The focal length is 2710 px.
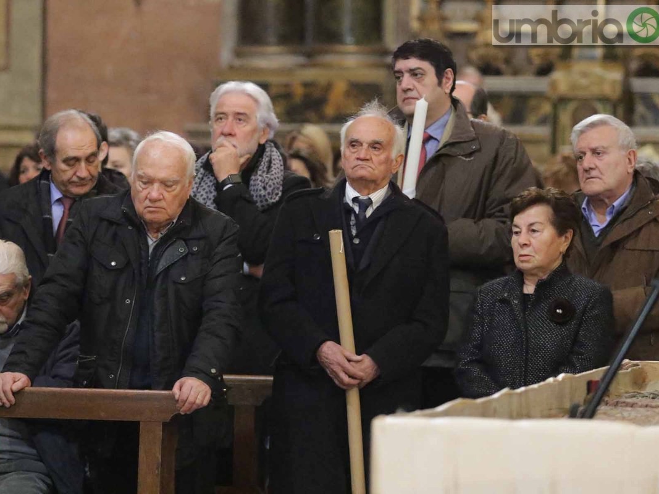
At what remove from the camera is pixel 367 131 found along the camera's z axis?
9407 millimetres

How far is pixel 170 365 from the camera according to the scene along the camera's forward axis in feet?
30.0

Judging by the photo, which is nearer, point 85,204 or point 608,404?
point 608,404

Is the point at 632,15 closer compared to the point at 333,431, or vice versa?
the point at 333,431

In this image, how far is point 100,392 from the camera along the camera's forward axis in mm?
8732

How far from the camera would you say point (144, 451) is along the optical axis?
8771 millimetres

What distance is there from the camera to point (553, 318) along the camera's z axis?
9.21 meters

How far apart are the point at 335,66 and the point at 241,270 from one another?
13.2 meters

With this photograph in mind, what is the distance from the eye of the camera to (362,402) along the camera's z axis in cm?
924

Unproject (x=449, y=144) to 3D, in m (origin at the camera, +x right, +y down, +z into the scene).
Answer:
(0.47, -0.40, 10.49)

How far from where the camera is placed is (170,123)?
23.4 m

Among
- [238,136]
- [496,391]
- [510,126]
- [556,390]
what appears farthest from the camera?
[510,126]

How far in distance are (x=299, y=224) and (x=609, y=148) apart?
4.54ft

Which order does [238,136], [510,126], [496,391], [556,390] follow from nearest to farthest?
1. [556,390]
2. [496,391]
3. [238,136]
4. [510,126]

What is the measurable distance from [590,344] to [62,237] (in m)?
2.46

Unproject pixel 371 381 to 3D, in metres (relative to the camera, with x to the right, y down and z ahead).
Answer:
(0.14, 0.45, 9.09)

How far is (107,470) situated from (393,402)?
104cm

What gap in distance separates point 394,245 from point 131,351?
98cm

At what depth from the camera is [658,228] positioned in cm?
1012

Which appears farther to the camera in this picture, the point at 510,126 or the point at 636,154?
the point at 510,126

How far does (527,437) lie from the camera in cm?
511

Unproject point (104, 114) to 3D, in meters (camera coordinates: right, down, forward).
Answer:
(-1.93, -1.14, 23.24)

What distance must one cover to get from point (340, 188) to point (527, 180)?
1.19 metres
